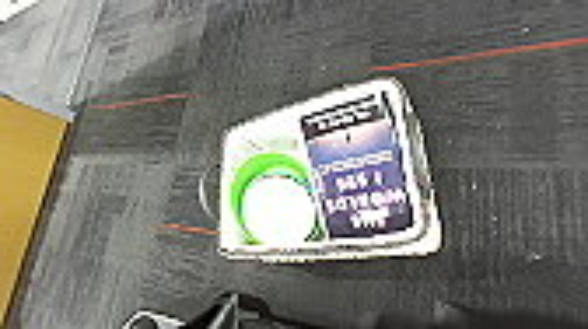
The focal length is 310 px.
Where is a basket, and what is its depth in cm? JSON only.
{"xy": [421, 183], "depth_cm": 46.7}
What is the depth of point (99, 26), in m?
1.548
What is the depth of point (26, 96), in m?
1.250
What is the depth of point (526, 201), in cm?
53.0
